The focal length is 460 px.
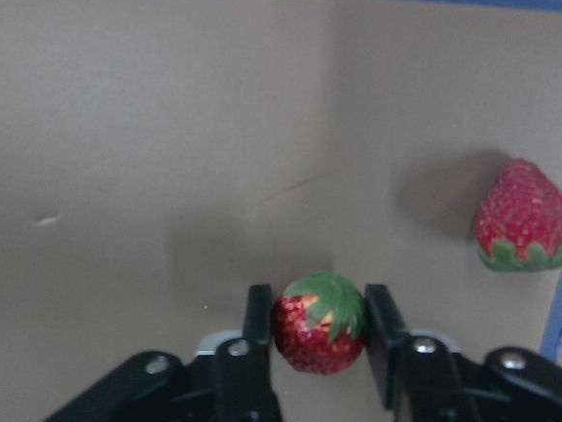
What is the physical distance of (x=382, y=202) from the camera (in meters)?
0.15

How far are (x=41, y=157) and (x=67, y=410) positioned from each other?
76 mm

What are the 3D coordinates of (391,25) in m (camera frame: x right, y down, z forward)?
(0.033, -0.055, 0.134)

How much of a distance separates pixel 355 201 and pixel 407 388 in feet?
0.23

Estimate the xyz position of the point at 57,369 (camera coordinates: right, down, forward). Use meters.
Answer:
(-0.078, 0.056, 0.161)

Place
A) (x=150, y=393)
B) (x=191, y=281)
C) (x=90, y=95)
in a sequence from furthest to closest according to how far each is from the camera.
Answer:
(x=191, y=281)
(x=90, y=95)
(x=150, y=393)

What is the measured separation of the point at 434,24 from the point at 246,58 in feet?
0.19

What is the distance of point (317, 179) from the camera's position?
5.82 inches

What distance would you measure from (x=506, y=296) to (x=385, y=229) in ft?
0.20

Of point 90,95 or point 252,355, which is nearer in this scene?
point 252,355

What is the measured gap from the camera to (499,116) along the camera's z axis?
149mm

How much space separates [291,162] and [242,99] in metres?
0.03

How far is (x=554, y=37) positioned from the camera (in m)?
0.14

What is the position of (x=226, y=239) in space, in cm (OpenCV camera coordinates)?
(-1.8, 0.9, 15.1)

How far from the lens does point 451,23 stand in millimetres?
136

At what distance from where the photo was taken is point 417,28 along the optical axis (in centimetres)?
13.5

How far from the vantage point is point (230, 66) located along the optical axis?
0.13 metres

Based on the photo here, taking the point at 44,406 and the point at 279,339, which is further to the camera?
the point at 44,406

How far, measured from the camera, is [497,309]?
17.6 centimetres

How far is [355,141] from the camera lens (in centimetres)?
14.5

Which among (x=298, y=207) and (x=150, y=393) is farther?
(x=298, y=207)

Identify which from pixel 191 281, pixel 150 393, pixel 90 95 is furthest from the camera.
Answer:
pixel 191 281
